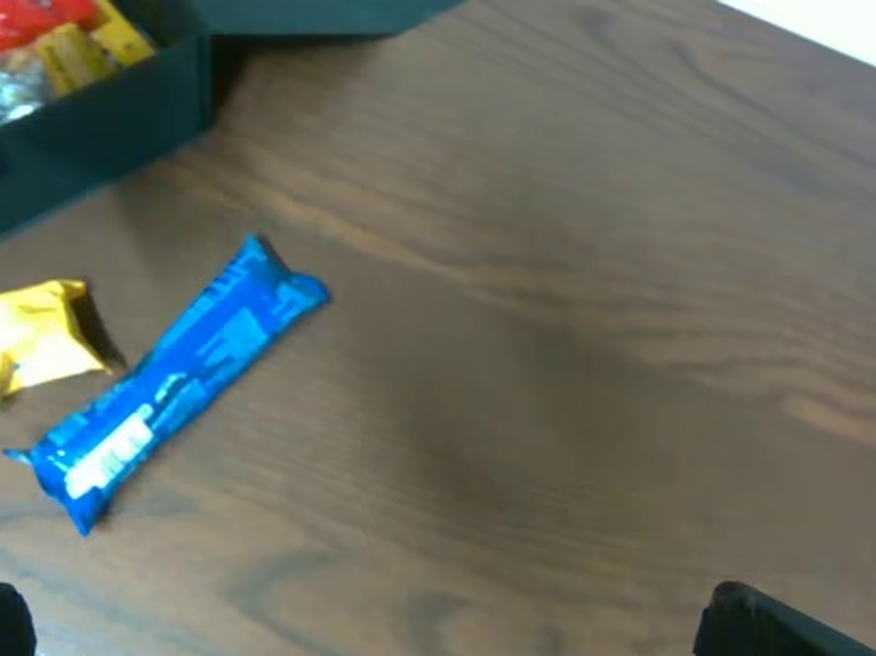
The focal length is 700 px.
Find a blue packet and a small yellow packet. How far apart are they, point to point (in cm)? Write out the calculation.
Blue packet: pixel (91, 452), depth ≈ 33.3 cm
Small yellow packet: pixel (9, 340), depth ≈ 35.6 cm
Difference in the image plane ≈ 7.5 cm
Depth difference = 35.6 - 33.3 = 2.3 cm
Straight-line distance = √(difference in the image plane² + depth difference²) = √(7.5² + 2.3²) = 7.8 cm
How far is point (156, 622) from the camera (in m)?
0.35
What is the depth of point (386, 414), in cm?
40.9
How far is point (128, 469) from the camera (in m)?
0.34
